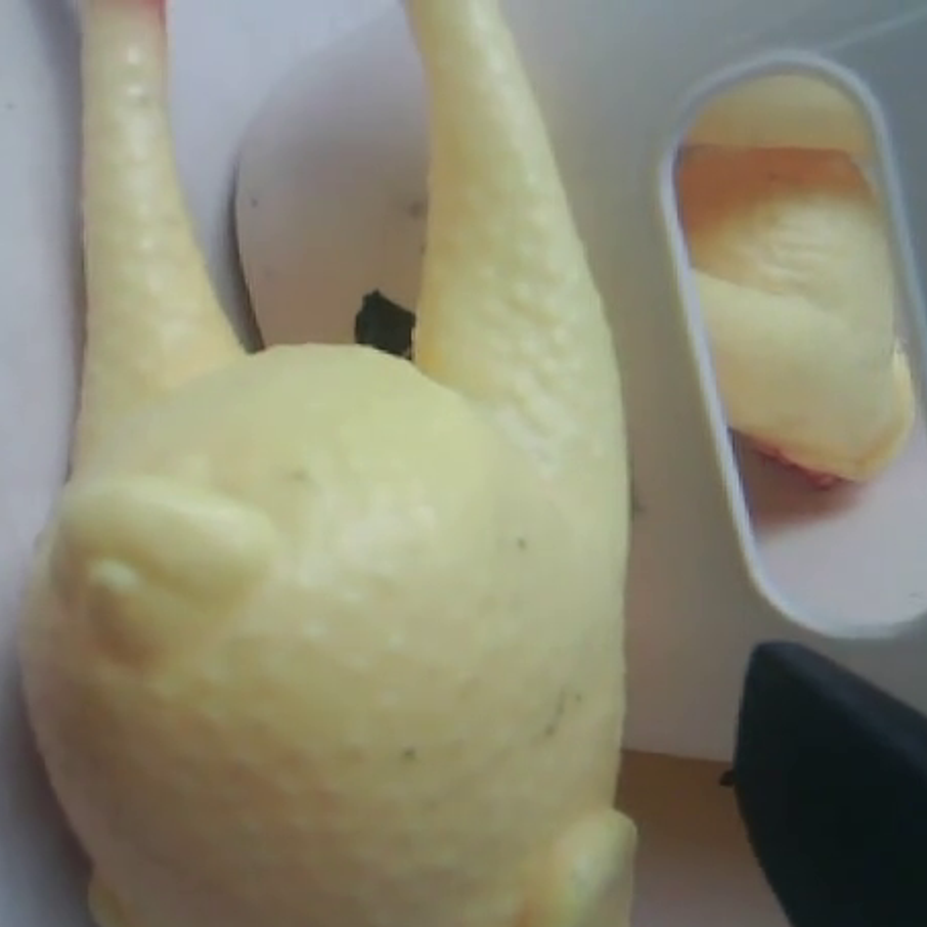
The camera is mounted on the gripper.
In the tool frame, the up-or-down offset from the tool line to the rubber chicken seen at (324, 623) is 16 mm up.
